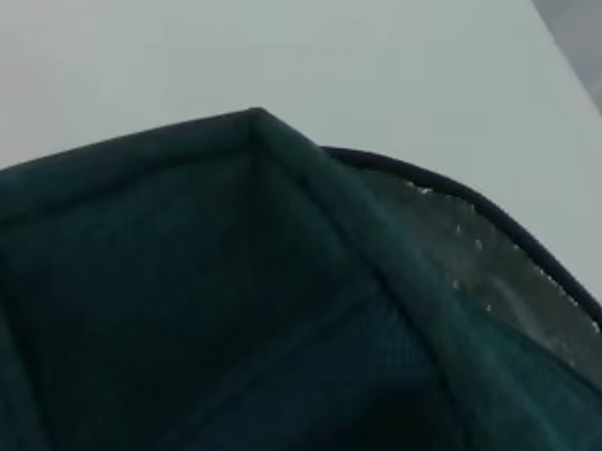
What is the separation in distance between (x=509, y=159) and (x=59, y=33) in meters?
0.366

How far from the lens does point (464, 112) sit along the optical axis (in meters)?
0.795

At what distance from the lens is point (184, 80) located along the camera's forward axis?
586mm

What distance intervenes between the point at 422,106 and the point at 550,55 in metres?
0.240

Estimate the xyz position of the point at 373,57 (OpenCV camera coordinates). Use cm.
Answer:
(4.4, -10.1, 74.0)

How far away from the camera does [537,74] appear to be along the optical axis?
36.22 inches

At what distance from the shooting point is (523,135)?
0.846 meters

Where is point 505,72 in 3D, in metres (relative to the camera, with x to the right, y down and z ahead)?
(0.145, -0.109, 0.877)

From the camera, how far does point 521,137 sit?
841 mm

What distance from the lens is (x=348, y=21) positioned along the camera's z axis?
742 millimetres

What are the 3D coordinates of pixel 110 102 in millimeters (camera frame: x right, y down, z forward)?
(-83, -54, 538)

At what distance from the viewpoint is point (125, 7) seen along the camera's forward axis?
0.580 meters

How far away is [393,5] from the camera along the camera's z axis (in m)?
0.797

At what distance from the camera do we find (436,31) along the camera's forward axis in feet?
2.707
